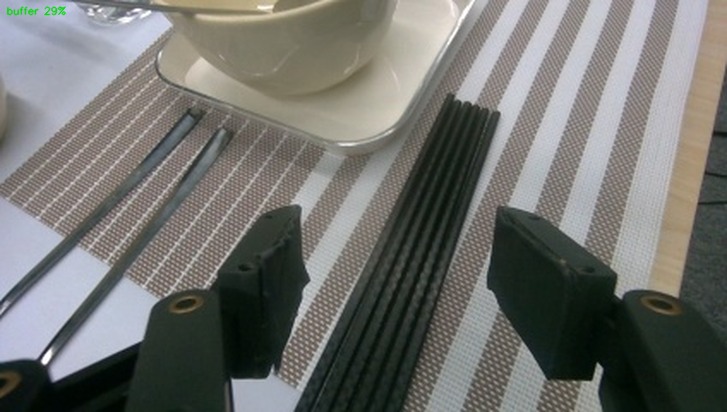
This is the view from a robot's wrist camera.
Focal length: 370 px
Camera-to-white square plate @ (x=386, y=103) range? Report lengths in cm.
Somewhere near 20.0 centimeters.
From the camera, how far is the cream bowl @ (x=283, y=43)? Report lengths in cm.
I'd estimate 14.7 centimeters.
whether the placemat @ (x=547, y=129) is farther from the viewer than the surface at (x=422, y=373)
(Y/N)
Y.
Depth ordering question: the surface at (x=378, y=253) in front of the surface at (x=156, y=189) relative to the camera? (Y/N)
Y.
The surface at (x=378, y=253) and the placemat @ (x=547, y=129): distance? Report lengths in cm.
About 10.7 centimeters apart.
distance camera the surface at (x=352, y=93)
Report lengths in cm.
Looks like 20.5 centimeters.
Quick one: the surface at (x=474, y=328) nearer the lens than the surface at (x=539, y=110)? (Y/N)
Y.
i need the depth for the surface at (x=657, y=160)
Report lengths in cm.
Looks like 17.2 centimeters.
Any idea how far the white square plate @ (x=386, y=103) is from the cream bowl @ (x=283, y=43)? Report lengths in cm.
Straight line: 6.9 centimeters.
